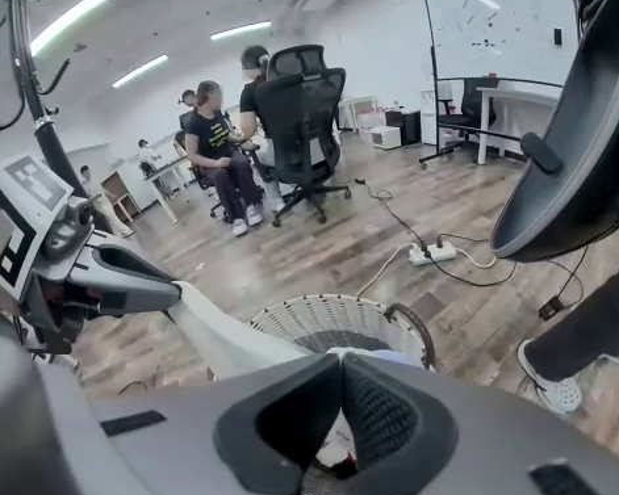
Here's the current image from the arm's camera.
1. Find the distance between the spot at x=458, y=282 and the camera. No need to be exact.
Roughly 702 mm.
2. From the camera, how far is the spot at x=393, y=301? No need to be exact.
Around 759 mm.
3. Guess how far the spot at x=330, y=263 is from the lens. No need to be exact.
Estimated at 1069 mm.
